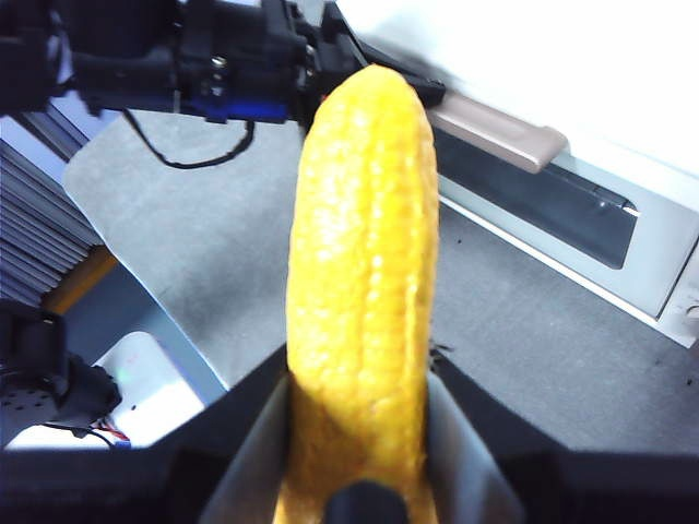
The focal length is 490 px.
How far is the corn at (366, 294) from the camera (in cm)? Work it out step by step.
Actual size ≈ 3.2 cm
Opposite edges: (286, 294), (432, 295)
Size in the image = sqrt((432 - 286)^2 + (295 - 294)^2) = 146 px
Depth = focal length * actual size / size in the image = 490 * 3.2 / 146 = 10.7 cm
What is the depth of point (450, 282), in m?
0.462
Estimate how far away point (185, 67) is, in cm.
28.3
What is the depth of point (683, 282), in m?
0.305
